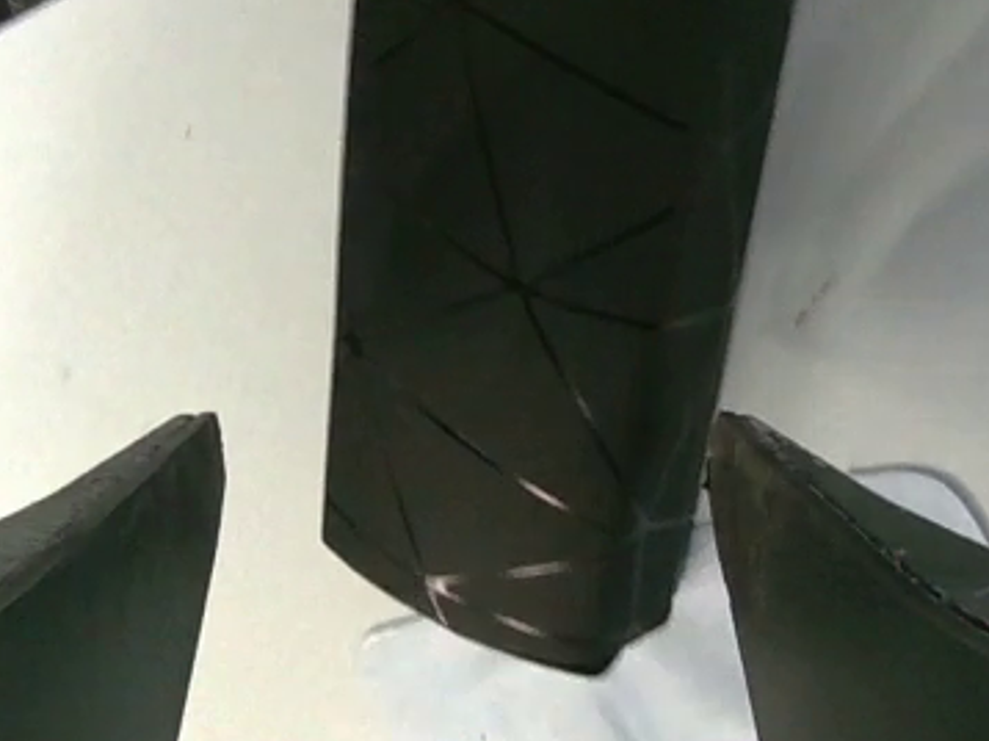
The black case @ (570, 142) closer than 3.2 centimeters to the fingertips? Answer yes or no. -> No
